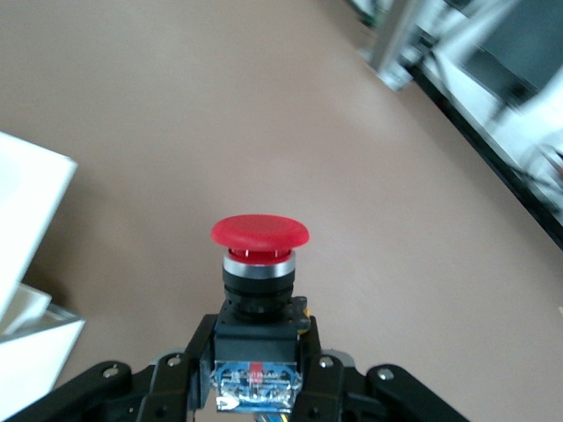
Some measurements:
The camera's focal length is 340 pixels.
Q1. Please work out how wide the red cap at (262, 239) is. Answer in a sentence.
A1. For the red cap at (262, 239), the width is 3.9 centimetres.

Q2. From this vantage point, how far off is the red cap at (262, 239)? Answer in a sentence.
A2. Seen from the camera, the red cap at (262, 239) lies at a depth of 13.1 centimetres.

